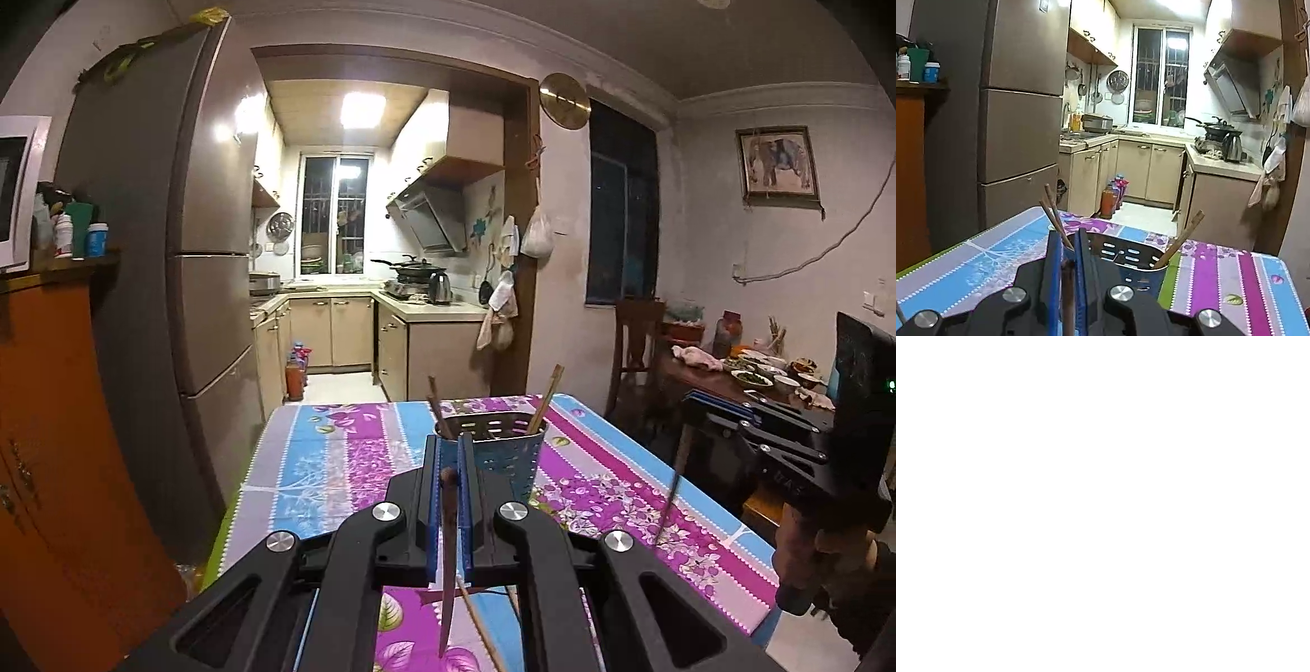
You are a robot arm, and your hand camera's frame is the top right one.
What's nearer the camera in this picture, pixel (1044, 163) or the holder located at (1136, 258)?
holder located at (1136, 258)
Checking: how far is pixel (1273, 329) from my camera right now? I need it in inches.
15.2
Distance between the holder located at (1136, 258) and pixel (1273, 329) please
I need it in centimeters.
31.2
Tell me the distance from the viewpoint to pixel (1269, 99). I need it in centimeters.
183.5
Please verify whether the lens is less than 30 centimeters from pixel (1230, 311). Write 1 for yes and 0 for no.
0
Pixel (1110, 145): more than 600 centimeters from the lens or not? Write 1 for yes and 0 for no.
0
